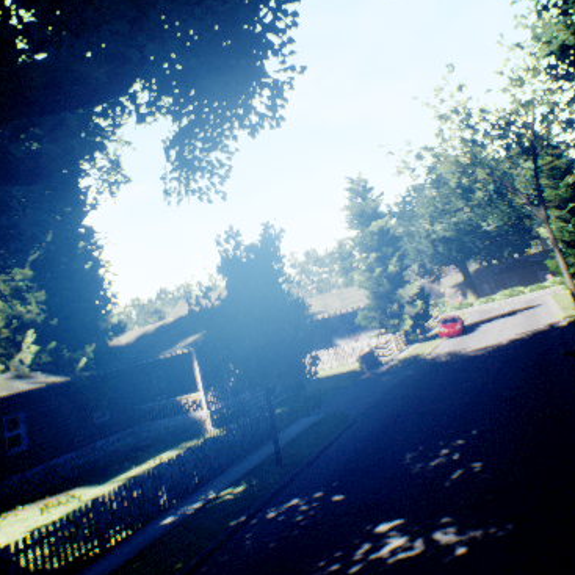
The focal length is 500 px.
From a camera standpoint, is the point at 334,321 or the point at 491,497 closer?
the point at 491,497

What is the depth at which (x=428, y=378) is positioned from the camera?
86.3 ft

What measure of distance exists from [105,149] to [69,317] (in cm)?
1005

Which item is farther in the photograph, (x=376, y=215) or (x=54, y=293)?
(x=376, y=215)

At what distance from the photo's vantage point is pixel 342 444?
59.4 ft

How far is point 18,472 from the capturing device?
2324 centimetres

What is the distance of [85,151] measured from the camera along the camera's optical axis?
60.3ft

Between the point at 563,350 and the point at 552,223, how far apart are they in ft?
97.3

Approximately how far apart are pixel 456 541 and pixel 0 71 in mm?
14723

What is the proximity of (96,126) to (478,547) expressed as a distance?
71.9 feet

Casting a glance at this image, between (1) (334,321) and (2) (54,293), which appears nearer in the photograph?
(2) (54,293)

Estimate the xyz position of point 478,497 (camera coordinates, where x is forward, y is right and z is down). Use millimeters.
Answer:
(10958, 3768, 4047)

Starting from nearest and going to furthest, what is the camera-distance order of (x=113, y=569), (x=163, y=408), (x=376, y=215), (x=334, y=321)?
1. (x=113, y=569)
2. (x=163, y=408)
3. (x=376, y=215)
4. (x=334, y=321)

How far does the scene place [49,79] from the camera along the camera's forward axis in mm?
12790

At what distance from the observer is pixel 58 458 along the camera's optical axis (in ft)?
82.2

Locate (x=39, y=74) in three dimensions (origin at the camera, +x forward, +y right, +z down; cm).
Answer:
(1269, -678, -581)

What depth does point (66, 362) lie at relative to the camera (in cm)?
2681

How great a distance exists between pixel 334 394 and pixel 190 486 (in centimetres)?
1383

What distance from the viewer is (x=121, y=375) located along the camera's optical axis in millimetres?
29809

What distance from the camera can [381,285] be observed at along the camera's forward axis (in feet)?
151

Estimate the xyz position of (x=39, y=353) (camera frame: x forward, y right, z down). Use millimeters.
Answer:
(26281, -12802, 3211)

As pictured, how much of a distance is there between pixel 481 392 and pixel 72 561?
47.7 ft

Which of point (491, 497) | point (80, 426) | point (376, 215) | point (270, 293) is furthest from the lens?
point (376, 215)
